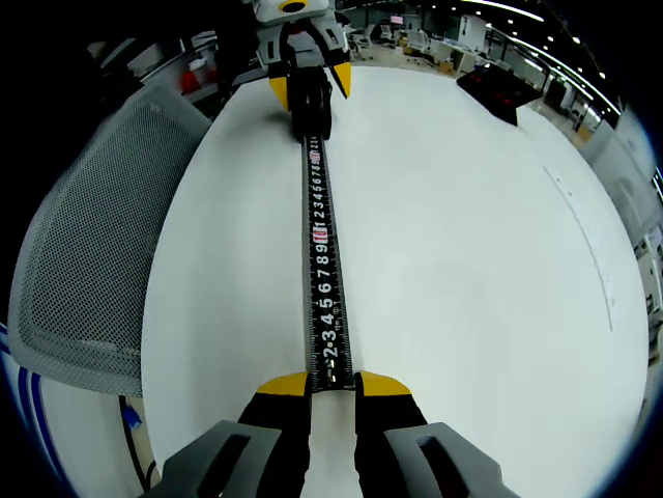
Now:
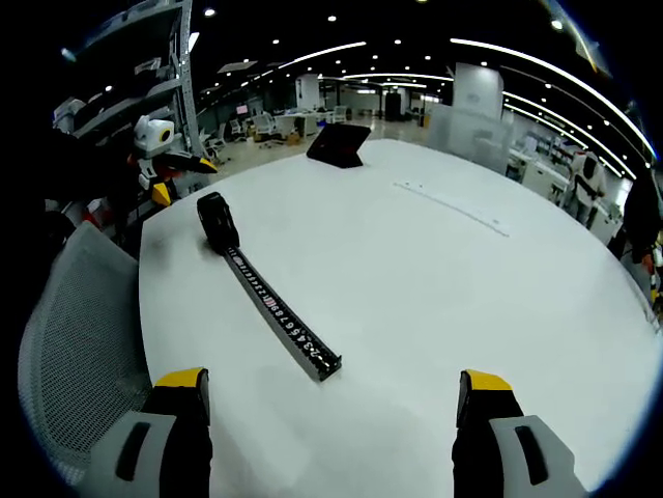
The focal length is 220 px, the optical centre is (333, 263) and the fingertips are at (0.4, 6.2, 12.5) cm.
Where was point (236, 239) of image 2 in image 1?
[327, 128]
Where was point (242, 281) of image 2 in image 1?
[304, 187]
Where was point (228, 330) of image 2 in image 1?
[254, 245]
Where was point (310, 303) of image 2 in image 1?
[368, 256]
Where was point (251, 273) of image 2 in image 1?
[321, 180]
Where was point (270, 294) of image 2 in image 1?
[328, 224]
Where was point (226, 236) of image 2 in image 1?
[314, 120]
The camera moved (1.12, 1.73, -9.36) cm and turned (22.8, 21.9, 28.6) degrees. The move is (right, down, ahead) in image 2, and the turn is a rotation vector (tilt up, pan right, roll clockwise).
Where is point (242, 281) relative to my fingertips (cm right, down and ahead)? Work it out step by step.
Same point in image 1: (304, 187)
Lens distortion: too large to triangulate
Estimated depth ≈ 26.1 cm
Right of the camera ≈ -11.4 cm
Down from the camera ≈ 2.2 cm
Offset = (right, down, depth) - fingertips = (-11.4, 2.2, 26.1) - (0.4, 6.2, 12.5) = (-11.8, -4.0, 13.6) cm
Between the fingers? no
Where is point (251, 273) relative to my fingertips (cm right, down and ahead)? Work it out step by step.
Same point in image 1: (321, 180)
Lens distortion: too large to triangulate
Estimated depth ≈ 26.4 cm
Right of the camera ≈ -10.4 cm
Down from the camera ≈ 1.2 cm
Offset = (right, down, depth) - fingertips = (-10.4, 1.2, 26.4) - (0.4, 6.2, 12.5) = (-10.8, -5.0, 13.9) cm
Between the fingers? no
